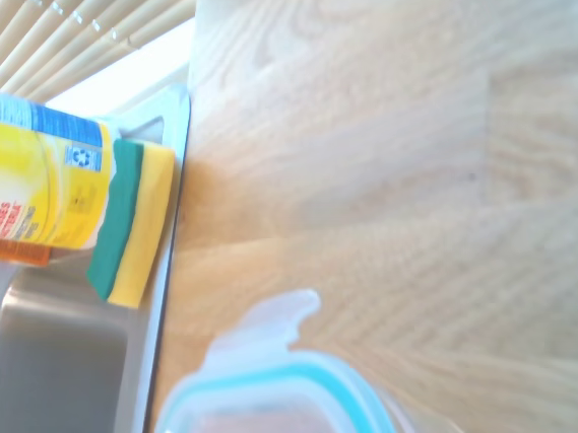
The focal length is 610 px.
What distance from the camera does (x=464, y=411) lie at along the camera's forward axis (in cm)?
21.4

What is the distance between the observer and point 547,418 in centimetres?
19.0

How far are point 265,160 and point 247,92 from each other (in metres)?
0.055

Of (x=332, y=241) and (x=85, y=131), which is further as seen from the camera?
(x=85, y=131)

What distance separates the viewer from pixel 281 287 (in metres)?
0.310

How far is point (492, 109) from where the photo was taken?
9.10 inches

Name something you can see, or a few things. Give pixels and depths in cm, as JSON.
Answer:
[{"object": "lid", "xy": [274, 411], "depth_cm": 18.3}, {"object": "sponge", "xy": [132, 227], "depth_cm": 39.8}, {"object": "yellow-labelled canister", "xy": [30, 176], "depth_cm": 45.1}]

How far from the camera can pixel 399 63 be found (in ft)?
0.904

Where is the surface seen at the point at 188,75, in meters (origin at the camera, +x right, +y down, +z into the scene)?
(-0.073, -0.103, 0.447)

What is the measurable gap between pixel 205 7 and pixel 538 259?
32.3 cm

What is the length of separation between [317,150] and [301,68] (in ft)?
0.178

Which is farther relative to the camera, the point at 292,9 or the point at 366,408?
the point at 292,9

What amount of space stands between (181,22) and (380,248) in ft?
1.548

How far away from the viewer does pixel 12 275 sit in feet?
2.293

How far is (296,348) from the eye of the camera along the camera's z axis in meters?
0.292

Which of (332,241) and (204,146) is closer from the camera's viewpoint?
(332,241)

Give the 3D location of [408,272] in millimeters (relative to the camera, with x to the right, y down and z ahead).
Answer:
(49, 23, 246)

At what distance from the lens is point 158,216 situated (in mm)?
400
